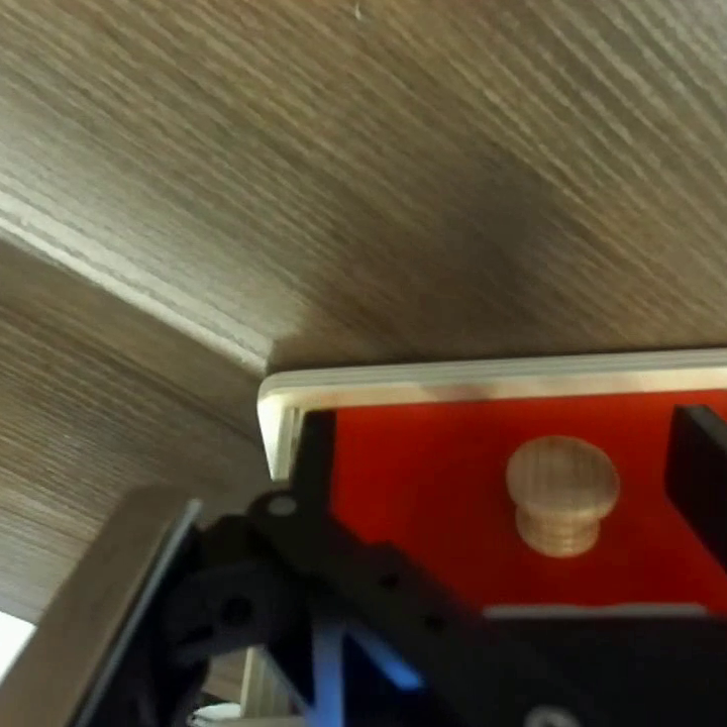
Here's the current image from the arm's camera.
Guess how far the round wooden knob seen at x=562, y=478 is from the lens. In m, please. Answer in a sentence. It's 0.170 metres away.
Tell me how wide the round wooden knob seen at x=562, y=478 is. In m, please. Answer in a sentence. That'd be about 0.024 metres.
